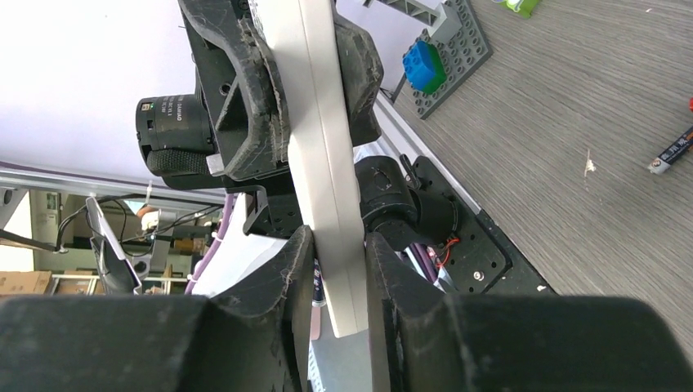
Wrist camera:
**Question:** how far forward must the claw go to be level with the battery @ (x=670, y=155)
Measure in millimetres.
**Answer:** 98 mm.

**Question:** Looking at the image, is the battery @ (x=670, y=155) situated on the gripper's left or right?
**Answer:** Right.

